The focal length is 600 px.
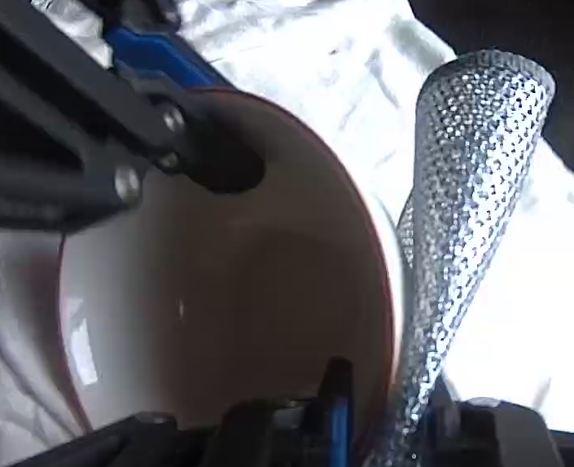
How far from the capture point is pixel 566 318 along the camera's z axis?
24.1 centimetres

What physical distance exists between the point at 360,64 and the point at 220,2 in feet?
0.274

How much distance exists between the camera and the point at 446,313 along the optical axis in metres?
0.114

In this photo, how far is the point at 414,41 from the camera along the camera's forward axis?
32.8 centimetres

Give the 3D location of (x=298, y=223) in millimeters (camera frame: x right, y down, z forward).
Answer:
(3, -2, 150)

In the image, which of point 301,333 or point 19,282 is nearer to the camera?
point 301,333

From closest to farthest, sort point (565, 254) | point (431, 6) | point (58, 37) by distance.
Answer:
point (58, 37)
point (565, 254)
point (431, 6)

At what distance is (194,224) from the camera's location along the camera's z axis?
0.536 feet

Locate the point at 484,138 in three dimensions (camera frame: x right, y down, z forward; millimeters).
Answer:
(42, -20, 124)

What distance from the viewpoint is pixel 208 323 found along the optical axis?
16.4 centimetres

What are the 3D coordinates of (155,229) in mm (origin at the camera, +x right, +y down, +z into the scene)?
(-36, -1, 163)

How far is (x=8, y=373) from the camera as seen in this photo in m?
0.190

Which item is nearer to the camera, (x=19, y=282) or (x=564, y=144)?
(x=19, y=282)

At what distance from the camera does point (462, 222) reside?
0.392 feet

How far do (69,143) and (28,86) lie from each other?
1.5 centimetres

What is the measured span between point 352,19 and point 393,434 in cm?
27.0

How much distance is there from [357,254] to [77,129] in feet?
0.221

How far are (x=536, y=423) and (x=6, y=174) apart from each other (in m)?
0.091

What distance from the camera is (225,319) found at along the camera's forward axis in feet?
0.533

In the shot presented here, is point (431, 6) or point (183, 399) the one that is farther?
point (431, 6)

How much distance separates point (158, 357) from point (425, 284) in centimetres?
8.2

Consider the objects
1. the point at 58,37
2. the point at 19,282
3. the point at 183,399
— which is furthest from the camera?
the point at 19,282

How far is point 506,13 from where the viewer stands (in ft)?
1.265
